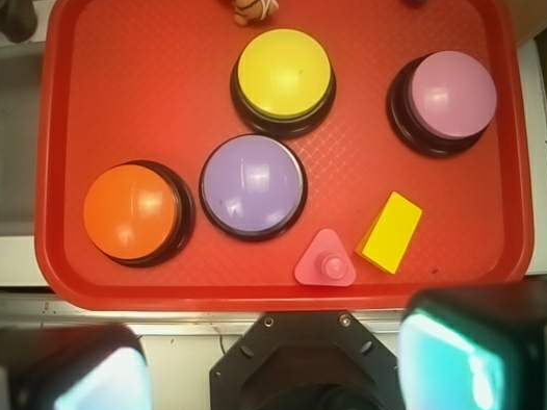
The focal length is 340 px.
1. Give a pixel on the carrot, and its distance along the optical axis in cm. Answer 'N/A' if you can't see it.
N/A
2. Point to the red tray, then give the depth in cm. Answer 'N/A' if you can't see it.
(151, 59), 29.4 centimeters
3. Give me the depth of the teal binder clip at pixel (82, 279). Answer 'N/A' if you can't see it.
N/A
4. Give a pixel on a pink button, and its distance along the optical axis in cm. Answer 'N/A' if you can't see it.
(443, 102), 25.7 centimeters
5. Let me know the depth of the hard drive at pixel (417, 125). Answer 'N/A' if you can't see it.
N/A
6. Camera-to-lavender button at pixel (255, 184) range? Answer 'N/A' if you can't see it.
24.8 centimeters
